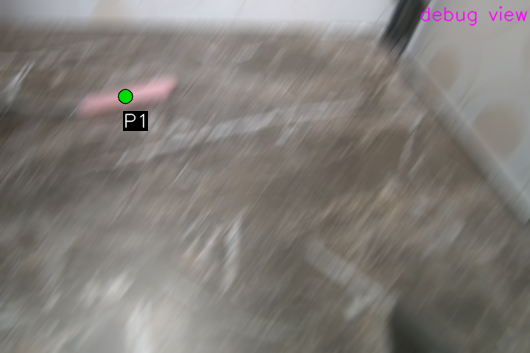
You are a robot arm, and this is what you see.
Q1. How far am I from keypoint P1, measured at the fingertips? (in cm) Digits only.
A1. 22.2

